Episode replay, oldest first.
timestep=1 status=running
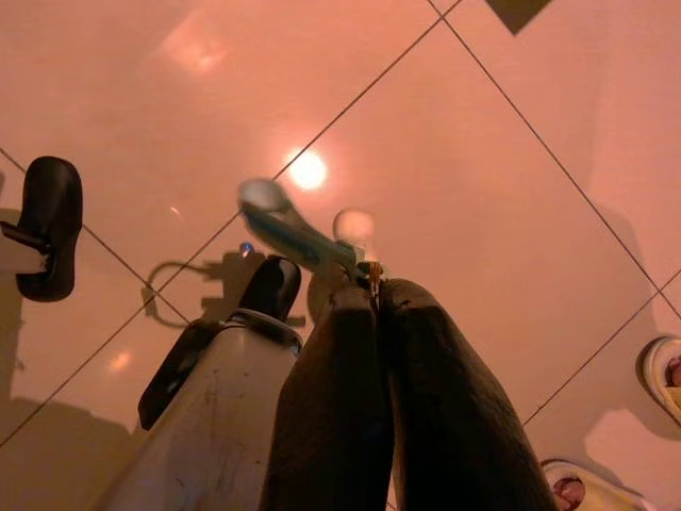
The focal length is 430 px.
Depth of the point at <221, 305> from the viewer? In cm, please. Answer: Looks like 64.7 centimeters.
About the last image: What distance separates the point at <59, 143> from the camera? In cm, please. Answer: Looks like 58.3 centimeters.
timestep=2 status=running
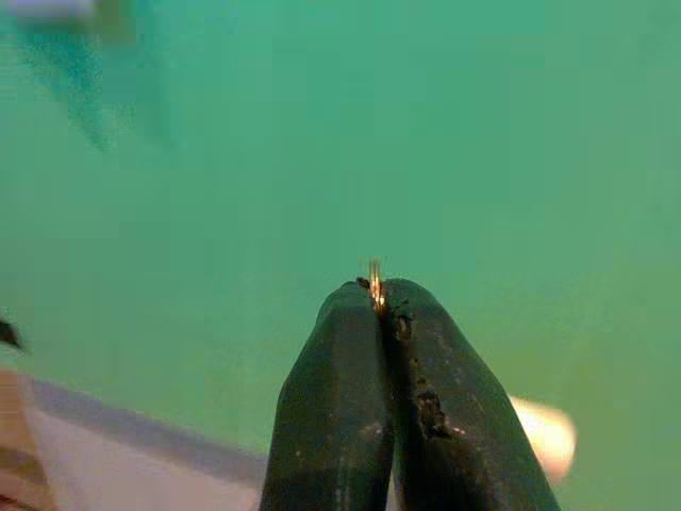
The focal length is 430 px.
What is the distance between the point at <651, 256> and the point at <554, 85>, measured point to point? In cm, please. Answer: ~5.7 centimeters
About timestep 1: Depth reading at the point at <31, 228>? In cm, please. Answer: I'd estimate 56.8 centimeters.
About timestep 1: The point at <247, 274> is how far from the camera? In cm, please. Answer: 64.6 centimeters.
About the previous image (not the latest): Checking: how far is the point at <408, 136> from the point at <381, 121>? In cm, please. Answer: It's about 4.7 centimeters.
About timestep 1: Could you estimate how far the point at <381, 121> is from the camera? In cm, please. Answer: Approximately 63.9 centimeters.
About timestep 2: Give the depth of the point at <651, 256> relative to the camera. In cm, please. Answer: Its depth is about 12.3 centimeters.
